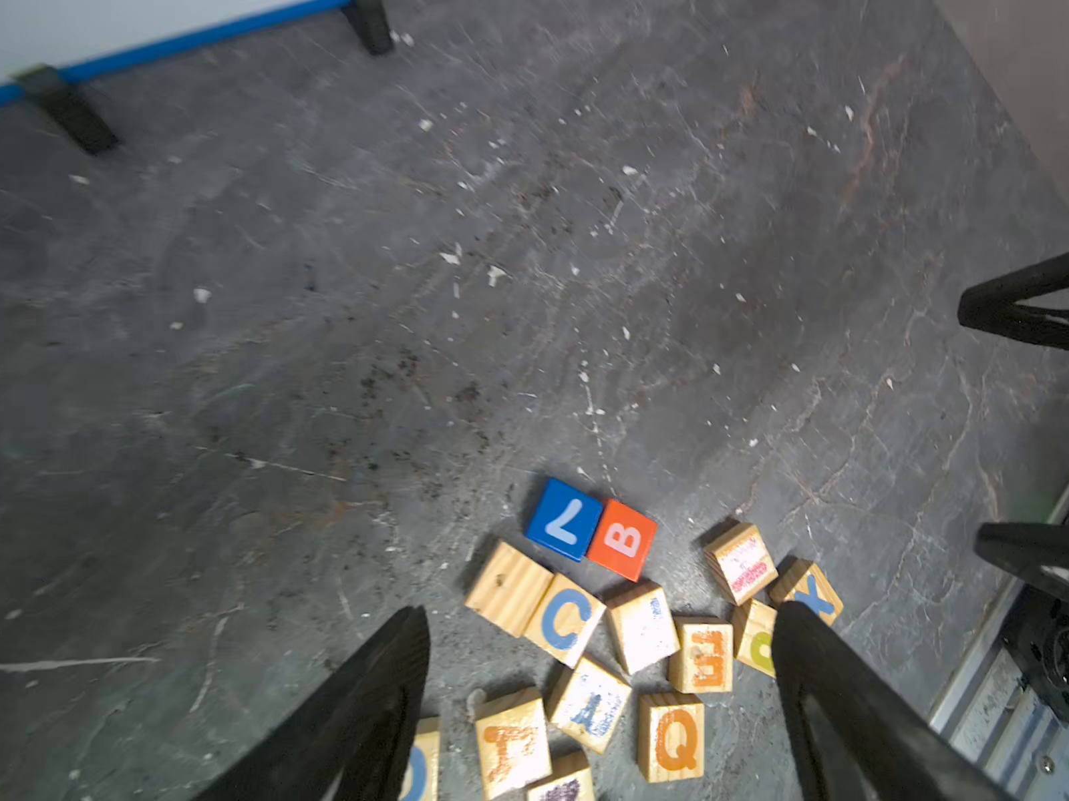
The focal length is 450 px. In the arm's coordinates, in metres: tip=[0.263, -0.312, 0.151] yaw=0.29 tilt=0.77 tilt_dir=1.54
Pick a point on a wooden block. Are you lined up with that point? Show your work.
Wooden block: at (671, 713)
Going straight down, the gripper lands at: (524, 566)
Offset right in the image ≈ 0.074 m
Offset up in the image ≈ -0.066 m
Image right, in the arm's axes = (cos(yaw), sin(yaw)) = (cos(0.29), sin(0.29)) = (0.958, 0.286)
Image up, in the arm's axes = (-sin(yaw), cos(yaw)) = (-0.286, 0.958)
Move = offset right × image right + offset up × image up = 0.074 × (0.958, 0.286) + (-0.066) × (-0.286, 0.958) = (0.090, -0.042) m
New position = tip + move = (0.263, -0.312) + (0.090, -0.042) = (0.353, -0.354) m
Distance to move = √(0.090² + (-0.042)²) = 0.099 m
Lined up (within 0.02 m)? 0.099 ≥ 0.02, so no
